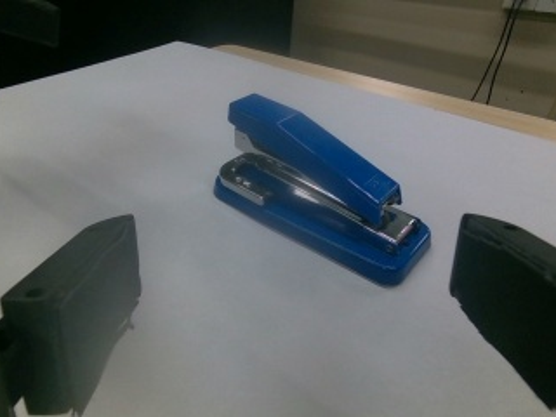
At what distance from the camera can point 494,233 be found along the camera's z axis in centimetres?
8.3

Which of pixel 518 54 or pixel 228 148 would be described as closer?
pixel 228 148

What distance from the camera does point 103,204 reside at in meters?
0.241

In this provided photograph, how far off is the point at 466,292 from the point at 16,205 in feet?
0.863

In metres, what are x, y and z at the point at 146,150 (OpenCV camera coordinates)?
(-0.105, -0.046, 0.297)

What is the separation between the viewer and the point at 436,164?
282 millimetres

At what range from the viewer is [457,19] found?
3.939 feet

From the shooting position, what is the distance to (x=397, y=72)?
1383 millimetres

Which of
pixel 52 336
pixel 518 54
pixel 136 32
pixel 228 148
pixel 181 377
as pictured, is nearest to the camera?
pixel 52 336

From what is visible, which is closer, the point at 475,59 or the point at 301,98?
the point at 301,98

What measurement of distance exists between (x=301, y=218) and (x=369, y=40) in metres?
1.362

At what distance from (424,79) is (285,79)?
109.3cm

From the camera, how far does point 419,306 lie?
7.09 inches

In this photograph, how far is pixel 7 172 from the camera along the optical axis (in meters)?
0.270

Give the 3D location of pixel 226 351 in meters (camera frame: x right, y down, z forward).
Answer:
(-0.022, 0.061, 0.160)

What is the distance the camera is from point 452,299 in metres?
0.184

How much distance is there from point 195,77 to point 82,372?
409mm

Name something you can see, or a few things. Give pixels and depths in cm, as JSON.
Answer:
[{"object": "stapler", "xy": [320, 186], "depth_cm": 20.9}]
